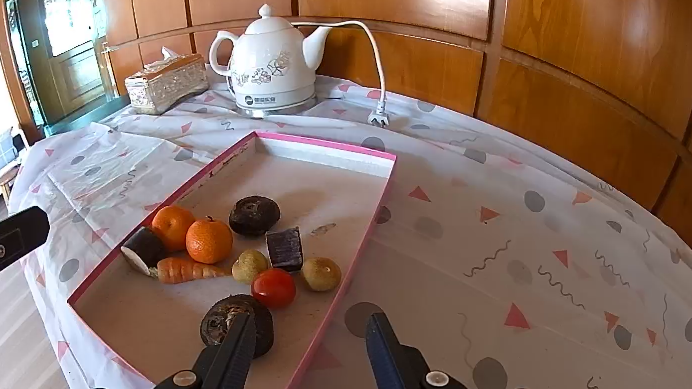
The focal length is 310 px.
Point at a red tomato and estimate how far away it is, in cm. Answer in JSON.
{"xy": [274, 288], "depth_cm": 20.4}
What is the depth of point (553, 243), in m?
0.27
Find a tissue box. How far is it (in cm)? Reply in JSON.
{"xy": [167, 81], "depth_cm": 55.3}
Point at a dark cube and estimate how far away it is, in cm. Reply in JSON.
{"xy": [285, 247], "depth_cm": 22.0}
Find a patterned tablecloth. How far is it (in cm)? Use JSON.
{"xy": [541, 270], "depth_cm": 24.1}
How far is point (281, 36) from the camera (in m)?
0.42
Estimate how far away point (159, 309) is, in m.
0.22
